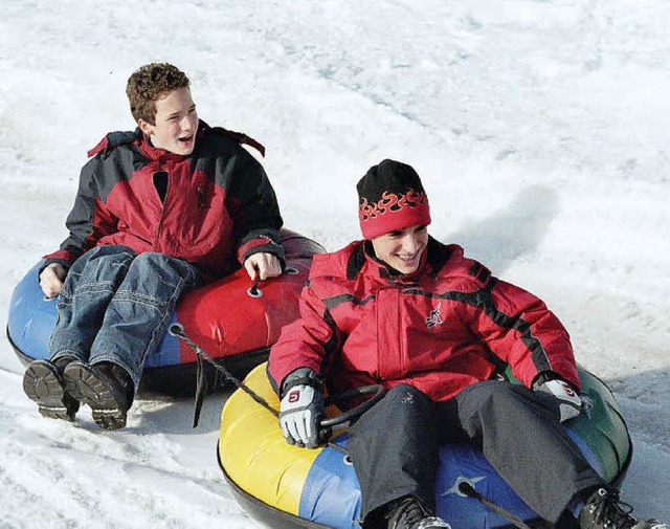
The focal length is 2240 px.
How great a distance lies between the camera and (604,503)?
6.26 meters

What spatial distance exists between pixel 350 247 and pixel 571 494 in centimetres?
201

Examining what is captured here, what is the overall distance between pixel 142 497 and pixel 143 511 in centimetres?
19

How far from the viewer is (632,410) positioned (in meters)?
9.27

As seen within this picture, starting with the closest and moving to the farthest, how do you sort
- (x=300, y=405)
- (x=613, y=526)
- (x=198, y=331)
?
(x=613, y=526), (x=300, y=405), (x=198, y=331)

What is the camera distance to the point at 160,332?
9.18 m

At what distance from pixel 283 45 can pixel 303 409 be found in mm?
10452

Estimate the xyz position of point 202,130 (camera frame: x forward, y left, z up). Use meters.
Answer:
(10.20, 0.60, 0.61)

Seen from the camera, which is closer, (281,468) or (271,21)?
(281,468)

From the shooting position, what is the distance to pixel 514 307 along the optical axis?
300 inches

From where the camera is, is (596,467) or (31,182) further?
(31,182)

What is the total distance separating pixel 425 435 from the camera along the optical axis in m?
6.87

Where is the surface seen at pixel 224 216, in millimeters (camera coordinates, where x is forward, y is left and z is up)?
(10016, 495, 216)

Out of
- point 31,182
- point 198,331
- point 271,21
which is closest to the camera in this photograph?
point 198,331

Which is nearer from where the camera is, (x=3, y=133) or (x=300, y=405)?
(x=300, y=405)

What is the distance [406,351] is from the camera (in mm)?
7605

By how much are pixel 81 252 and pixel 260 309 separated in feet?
3.97

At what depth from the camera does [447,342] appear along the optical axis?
7.71 metres

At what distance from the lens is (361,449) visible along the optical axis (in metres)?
6.94

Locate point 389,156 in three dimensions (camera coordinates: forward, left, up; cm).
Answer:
(1423, -35, 69)

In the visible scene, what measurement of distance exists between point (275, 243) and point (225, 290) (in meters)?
0.48

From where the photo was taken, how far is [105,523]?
25.2 feet

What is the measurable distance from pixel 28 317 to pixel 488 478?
137 inches
